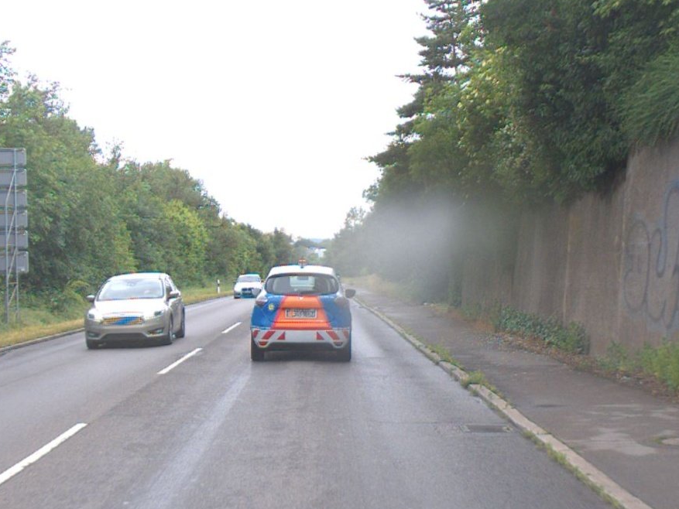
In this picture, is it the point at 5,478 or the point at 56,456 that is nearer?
the point at 5,478

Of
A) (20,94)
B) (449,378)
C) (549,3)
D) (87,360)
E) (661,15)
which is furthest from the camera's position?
(20,94)

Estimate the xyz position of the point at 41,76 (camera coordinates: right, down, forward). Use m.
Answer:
(-12.68, -7.23, 53.37)

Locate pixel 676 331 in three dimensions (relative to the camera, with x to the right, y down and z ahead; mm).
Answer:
(4027, 873, 14895)

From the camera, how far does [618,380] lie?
1583 cm

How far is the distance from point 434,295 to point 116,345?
80.1 feet

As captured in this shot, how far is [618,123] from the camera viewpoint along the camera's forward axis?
1784cm

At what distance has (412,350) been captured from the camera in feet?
78.7

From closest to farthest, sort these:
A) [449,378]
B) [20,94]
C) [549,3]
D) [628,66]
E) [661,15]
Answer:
[661,15] → [628,66] → [449,378] → [549,3] → [20,94]

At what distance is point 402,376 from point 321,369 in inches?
74.9

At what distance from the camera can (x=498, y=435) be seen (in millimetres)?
11591

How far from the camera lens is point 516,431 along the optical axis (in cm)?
1200

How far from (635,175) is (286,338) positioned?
239 inches

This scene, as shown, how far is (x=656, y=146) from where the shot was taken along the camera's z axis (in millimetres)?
15725

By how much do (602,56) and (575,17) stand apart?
2.26ft

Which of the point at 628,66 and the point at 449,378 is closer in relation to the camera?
the point at 628,66

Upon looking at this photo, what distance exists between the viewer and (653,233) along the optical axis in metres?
16.2

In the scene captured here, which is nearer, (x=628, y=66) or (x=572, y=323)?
(x=628, y=66)

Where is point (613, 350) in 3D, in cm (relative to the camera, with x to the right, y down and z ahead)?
(375, 125, 1705)

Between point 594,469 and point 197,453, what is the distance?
10.4 ft

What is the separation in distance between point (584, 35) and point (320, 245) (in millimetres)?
5263

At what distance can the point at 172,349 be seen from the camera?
79.2 feet

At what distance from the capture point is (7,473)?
927 cm
